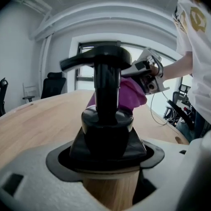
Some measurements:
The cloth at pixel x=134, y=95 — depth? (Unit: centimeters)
It's about 15.2 centimeters away.
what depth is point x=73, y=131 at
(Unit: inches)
I'd estimate 5.4 inches.
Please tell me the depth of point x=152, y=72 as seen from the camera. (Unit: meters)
Close to 0.152 meters.
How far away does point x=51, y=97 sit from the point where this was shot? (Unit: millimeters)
The camera is 351 millimeters from point x=51, y=97.
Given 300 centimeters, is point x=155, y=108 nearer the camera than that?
yes
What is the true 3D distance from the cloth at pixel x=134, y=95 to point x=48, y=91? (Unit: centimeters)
Approximately 145.3 centimeters.
